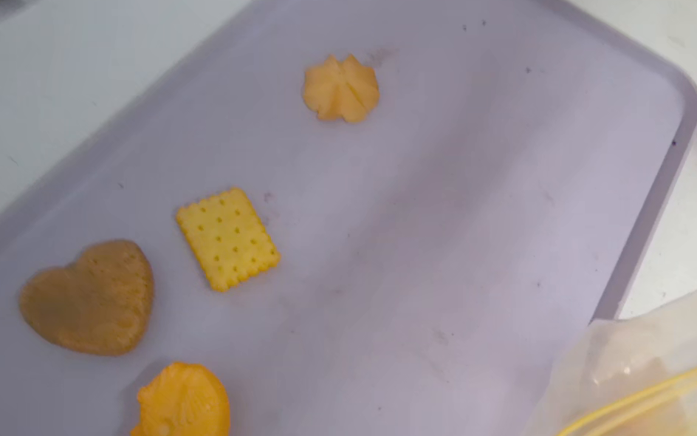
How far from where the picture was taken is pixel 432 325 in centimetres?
26.3

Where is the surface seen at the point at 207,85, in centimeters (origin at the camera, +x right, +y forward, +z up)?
(-7.7, 34.3, 7.3)

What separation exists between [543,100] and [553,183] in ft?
0.206

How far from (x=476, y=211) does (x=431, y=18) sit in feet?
0.488

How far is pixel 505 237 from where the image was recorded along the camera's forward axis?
0.282 meters

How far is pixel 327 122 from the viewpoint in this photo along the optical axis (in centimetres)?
32.7

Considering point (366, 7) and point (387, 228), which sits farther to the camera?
point (366, 7)

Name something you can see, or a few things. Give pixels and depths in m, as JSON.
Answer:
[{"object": "lilac tray", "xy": [448, 217], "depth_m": 0.291}, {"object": "pale ridged round", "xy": [340, 87], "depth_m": 0.329}, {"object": "yellow dotted square", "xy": [227, 239], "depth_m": 0.291}, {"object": "brown heart", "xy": [87, 298], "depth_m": 0.280}]

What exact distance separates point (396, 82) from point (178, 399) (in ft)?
0.697

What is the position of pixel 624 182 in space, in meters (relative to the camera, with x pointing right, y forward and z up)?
(0.179, 0.292, 0.023)

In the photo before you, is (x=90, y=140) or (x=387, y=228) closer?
(x=387, y=228)

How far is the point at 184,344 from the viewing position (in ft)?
0.894

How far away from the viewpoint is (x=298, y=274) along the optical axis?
0.283 metres

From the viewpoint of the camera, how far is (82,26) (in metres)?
0.371

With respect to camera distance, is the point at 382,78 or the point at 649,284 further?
the point at 382,78

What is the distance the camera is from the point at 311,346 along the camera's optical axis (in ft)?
0.869

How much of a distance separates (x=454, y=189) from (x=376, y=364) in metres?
0.108

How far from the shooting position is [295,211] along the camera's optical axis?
0.301 meters
